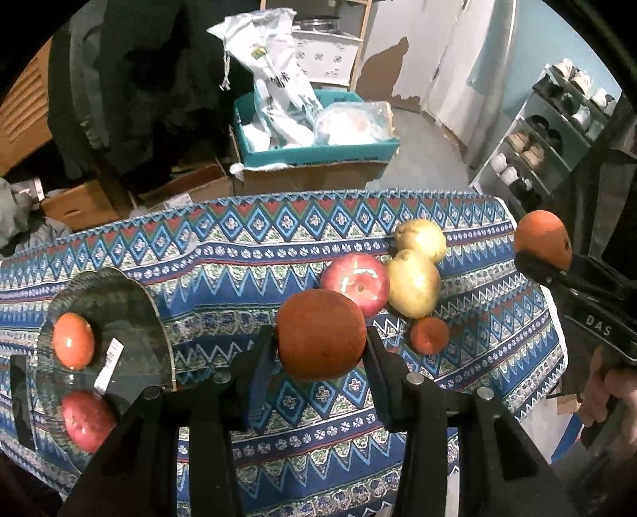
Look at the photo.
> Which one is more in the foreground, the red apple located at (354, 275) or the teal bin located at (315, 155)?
The red apple
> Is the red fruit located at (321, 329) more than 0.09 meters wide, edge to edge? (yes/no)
No
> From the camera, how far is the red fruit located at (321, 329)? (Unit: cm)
9.9 centimeters
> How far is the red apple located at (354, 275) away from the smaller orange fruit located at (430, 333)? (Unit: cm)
11.1 centimeters
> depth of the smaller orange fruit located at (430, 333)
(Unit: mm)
242 millimeters
